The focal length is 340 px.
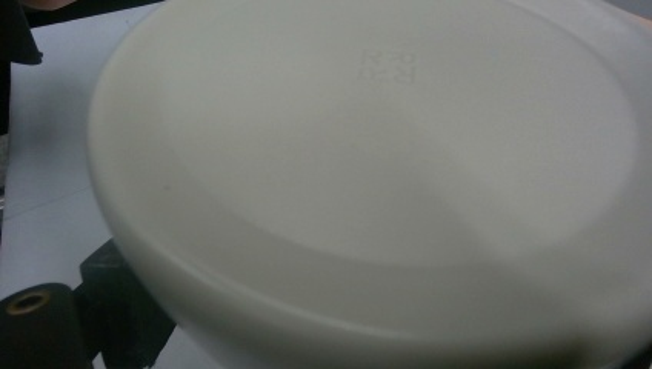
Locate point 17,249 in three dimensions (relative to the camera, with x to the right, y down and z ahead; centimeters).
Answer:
(-17.4, 3.7, 18.7)

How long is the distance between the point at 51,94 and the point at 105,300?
0.988ft

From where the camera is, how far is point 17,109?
26.5cm

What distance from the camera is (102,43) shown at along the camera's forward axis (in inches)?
12.81

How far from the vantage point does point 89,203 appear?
208 millimetres

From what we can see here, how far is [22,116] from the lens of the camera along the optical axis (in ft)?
0.85

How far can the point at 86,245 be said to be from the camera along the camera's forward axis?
0.622ft

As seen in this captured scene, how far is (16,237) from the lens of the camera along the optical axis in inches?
7.56

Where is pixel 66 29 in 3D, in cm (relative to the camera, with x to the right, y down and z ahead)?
(-26.3, -15.7, 33.8)

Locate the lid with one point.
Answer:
[369,168]

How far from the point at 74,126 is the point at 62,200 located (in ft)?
0.24

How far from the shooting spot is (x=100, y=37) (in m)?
0.33

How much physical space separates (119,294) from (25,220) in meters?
0.20

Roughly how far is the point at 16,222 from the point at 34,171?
4.2 centimetres

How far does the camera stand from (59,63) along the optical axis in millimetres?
304
